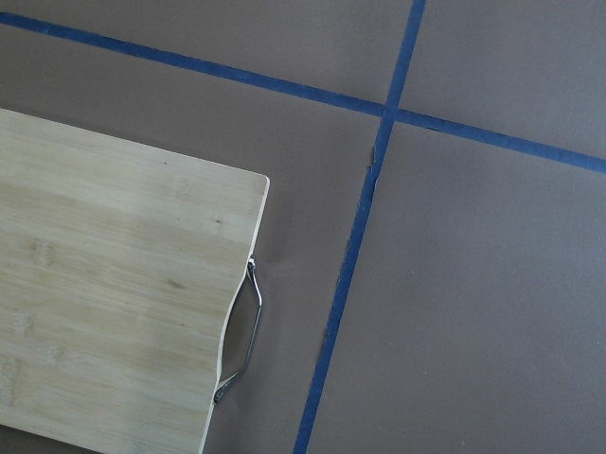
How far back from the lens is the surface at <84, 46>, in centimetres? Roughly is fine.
It's about 36 centimetres away.

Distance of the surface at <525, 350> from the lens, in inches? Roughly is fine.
The depth is 14 inches.

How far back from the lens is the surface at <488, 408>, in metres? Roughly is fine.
It's roughly 0.35 metres from the lens.

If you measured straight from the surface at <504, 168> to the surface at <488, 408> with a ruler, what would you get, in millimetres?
approx 193 millimetres

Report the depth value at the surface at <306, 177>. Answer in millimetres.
Around 356 millimetres.

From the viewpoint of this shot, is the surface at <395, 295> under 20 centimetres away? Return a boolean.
false

